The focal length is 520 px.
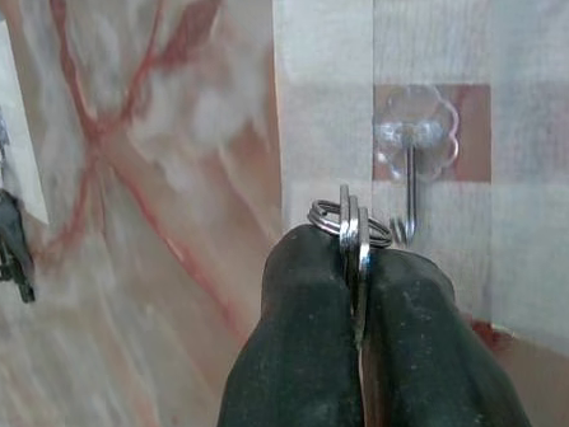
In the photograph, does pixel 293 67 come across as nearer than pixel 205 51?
Yes

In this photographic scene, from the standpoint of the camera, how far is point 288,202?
0.157 metres

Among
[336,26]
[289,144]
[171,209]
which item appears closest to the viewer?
[336,26]

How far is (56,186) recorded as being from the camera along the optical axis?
28.5 centimetres

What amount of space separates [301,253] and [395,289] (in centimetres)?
2.2

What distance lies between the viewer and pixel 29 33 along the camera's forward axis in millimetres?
264

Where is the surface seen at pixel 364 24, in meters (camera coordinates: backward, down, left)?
(-0.124, -0.045, -0.019)

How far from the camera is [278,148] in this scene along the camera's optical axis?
15.5cm

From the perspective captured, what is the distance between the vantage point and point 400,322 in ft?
0.224

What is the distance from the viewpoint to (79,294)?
297 millimetres

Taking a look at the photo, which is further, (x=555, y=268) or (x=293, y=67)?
(x=293, y=67)

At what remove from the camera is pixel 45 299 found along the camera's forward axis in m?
0.342

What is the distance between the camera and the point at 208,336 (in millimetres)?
209

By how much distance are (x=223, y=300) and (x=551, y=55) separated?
0.139m

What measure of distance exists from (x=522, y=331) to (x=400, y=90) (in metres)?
0.061

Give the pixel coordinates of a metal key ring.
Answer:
(350, 223)

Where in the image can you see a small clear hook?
(411, 167)

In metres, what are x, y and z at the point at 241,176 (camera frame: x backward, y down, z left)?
(-0.171, -0.012, 0.014)
